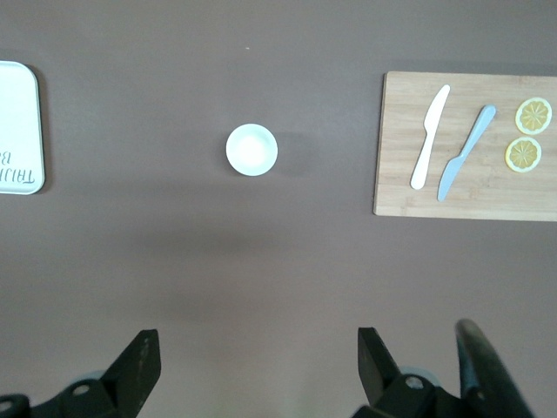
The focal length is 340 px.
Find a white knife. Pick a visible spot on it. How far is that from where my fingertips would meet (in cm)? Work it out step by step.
Where the fingertips would meet: at (258, 333), depth: about 16.4 cm
White knife: at (436, 109), depth: about 54.5 cm
Forward = object depth - fingertip depth = 54.5 - 16.4 = 38.1 cm
Right of the fingertips: about 26.5 cm
Down from the fingertips: about -22.4 cm
Total distance = sqrt(forward^2 + right^2 + down^2) = sqrt(38.1^2 + 26.5^2 + (-22.4)^2) = 51.5 cm
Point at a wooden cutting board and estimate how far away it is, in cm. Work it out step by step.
Pixel: (488, 191)
Opposite edges: (465, 218), (470, 74)
Apparent size = sqrt((470 - 465)^2 + (218 - 74)^2) = 144 px
True size: about 23.7 cm
Depth = focal length * true size / apparent size = 340 * 23.7 / 144 = 56.0 cm
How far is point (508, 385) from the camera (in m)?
0.097
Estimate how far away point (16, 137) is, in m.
0.580
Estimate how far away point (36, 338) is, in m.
0.649
